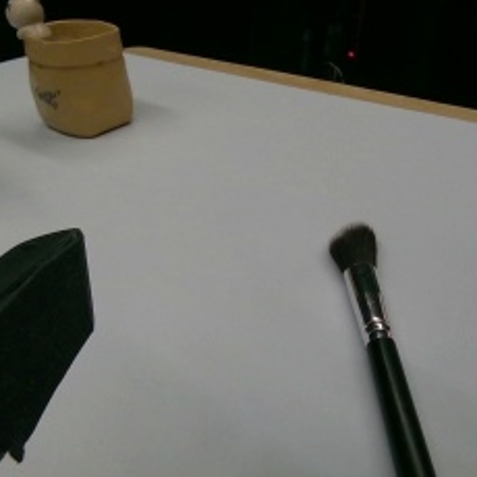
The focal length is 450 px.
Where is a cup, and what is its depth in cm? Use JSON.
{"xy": [79, 83], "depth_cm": 34.6}
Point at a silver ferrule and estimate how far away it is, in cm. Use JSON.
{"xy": [359, 278], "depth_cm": 20.4}
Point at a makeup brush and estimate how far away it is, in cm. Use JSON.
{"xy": [353, 243], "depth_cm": 22.1}
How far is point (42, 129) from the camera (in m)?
0.388
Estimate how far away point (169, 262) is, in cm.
23.4
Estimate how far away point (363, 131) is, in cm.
37.7
